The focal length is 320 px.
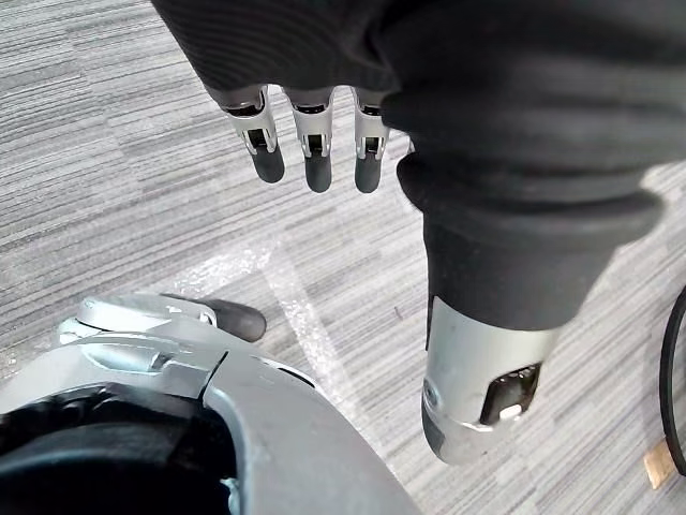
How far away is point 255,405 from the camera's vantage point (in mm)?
107

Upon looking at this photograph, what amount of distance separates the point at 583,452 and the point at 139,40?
4.005ft

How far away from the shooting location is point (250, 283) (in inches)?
20.89

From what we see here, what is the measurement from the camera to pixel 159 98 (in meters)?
0.49

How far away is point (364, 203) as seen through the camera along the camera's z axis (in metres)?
0.60

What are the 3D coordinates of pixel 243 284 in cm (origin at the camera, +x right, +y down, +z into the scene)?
(-17.6, 2.8, 52.7)

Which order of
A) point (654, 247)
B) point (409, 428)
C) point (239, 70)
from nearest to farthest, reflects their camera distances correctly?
1. point (239, 70)
2. point (409, 428)
3. point (654, 247)

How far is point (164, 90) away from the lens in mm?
491

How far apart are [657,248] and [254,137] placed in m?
1.18

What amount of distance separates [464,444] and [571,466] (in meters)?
0.93

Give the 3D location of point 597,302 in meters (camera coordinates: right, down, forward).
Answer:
(0.621, 0.087, 0.821)

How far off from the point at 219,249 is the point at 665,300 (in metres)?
1.18

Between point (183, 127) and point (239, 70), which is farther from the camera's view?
point (183, 127)

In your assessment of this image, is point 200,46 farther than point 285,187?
No

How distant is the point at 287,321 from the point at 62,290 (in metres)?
0.32

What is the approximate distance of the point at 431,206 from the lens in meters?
0.07

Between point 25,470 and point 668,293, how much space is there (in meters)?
1.30

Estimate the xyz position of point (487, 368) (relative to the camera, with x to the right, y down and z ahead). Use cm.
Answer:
(3.4, 2.6, 8.2)

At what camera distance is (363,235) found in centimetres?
59.8

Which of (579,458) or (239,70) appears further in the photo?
(579,458)

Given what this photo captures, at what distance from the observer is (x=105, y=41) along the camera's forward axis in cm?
47.0

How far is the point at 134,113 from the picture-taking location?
1.573ft

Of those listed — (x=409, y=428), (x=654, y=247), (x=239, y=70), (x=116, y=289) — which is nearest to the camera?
(x=239, y=70)
